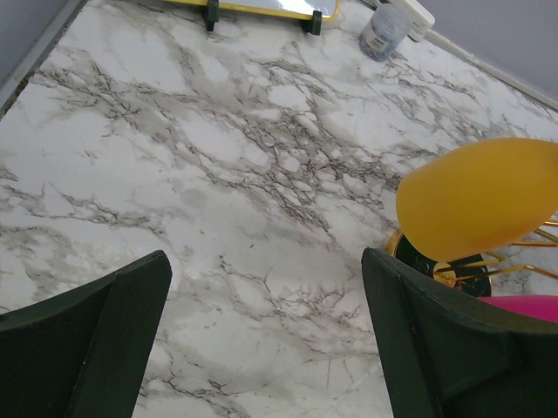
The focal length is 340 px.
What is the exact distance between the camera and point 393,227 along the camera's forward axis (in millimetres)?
444

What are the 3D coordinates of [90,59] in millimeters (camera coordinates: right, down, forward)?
(-215, -173, 378)

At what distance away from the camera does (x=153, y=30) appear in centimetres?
41.7

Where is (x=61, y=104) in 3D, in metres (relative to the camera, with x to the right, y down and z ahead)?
(-0.230, -0.114, 0.353)

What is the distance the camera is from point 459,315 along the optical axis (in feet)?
0.25

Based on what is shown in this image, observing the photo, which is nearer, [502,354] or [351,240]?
[502,354]

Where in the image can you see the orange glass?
(475, 209)

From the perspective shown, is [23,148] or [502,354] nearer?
[502,354]

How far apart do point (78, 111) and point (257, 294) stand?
270 millimetres

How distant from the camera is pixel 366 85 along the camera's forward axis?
51.0 cm

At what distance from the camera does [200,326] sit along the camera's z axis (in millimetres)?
332

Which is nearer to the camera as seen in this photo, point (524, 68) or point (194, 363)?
point (194, 363)

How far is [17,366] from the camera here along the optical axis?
0.204 feet

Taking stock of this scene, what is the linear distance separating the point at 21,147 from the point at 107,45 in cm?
15.3

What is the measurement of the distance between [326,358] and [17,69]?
0.44 m

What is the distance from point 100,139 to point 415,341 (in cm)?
36.4

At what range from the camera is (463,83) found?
591 mm

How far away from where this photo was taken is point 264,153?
41.4 cm
